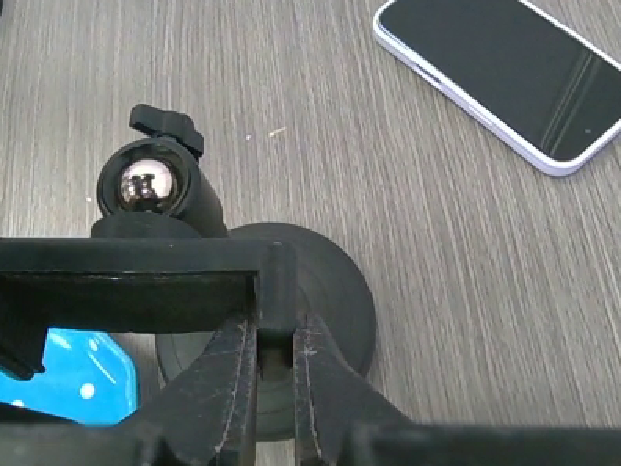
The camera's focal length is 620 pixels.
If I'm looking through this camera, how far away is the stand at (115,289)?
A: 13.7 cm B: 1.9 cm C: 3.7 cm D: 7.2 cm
A
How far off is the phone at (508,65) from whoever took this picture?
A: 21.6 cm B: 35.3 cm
B
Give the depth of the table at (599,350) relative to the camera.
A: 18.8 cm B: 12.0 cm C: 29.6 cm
C
